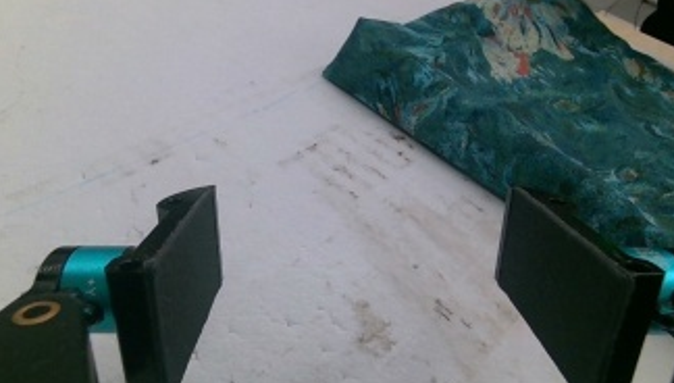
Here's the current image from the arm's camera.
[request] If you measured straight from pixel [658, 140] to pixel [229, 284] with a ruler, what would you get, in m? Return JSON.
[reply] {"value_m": 0.265}
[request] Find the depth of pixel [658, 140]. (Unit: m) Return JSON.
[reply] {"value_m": 0.276}
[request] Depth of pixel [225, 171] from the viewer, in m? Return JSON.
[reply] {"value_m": 0.201}
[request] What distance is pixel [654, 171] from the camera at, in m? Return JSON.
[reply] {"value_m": 0.243}
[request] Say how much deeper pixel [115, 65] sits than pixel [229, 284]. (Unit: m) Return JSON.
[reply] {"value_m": 0.085}
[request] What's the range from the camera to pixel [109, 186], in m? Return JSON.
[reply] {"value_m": 0.182}
